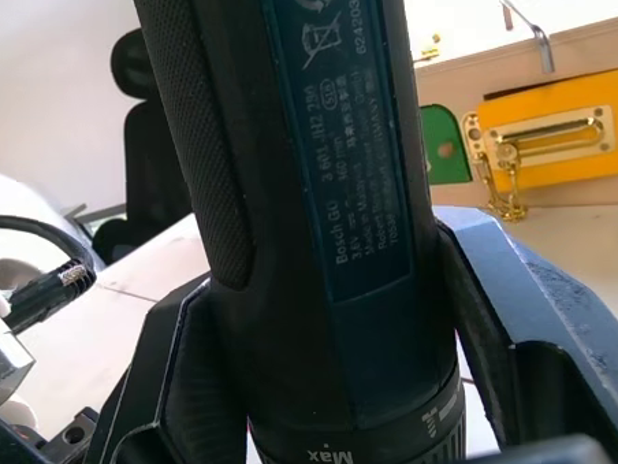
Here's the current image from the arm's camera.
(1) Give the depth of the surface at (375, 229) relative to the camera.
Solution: About 6.7 cm.
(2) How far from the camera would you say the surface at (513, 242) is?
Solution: About 7.5 cm.
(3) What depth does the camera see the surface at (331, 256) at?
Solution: About 6.5 cm.
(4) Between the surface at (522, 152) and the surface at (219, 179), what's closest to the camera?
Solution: The surface at (219, 179).
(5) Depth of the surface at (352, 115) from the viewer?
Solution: About 6.3 cm.
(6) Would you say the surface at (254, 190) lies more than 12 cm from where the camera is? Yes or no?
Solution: No.
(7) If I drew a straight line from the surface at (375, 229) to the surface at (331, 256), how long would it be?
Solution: About 0.7 cm.
